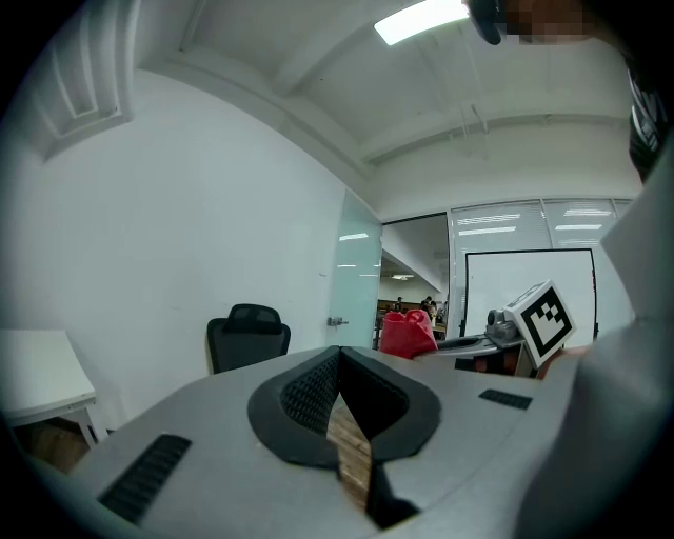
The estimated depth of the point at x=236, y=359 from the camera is 30.9 inches.
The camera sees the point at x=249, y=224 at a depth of 39.4 inches.
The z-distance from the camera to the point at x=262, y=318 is 36.1 inches.
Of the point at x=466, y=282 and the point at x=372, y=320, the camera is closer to the point at x=466, y=282.
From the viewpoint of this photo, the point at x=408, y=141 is 69.3 inches away.
